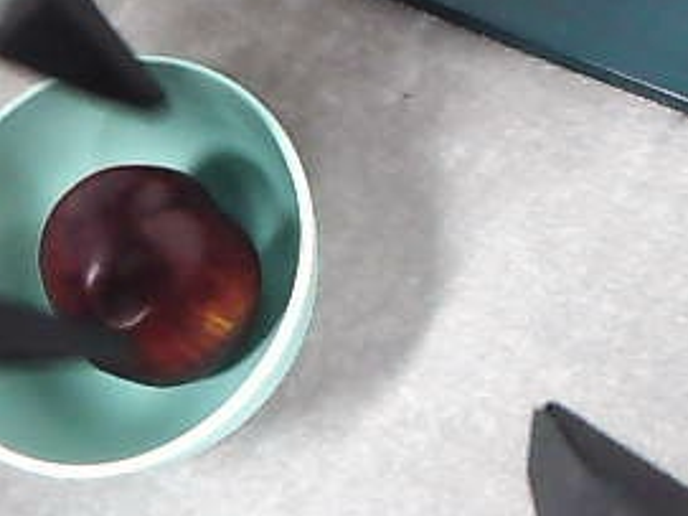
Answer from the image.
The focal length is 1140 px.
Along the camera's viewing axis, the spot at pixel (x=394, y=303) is 34.2 centimeters out.
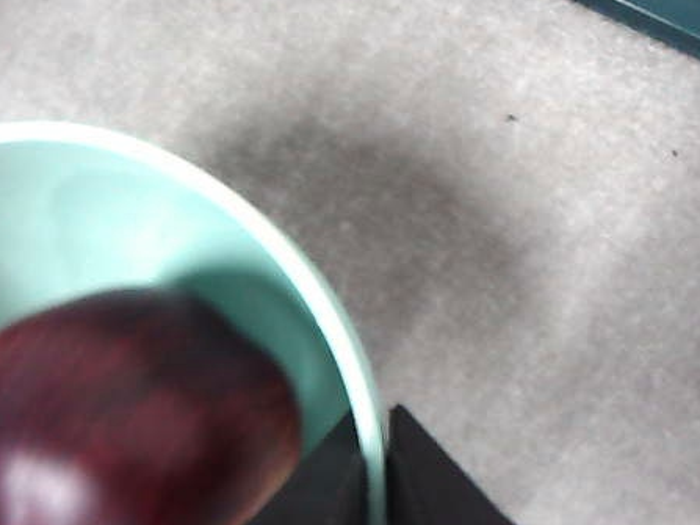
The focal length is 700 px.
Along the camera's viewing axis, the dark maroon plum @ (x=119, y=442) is 11.1 centimeters out.
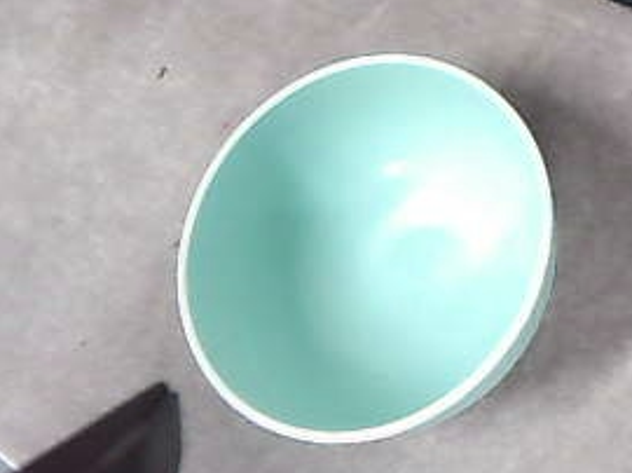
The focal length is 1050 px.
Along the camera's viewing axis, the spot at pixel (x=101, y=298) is 42.1 centimeters out.
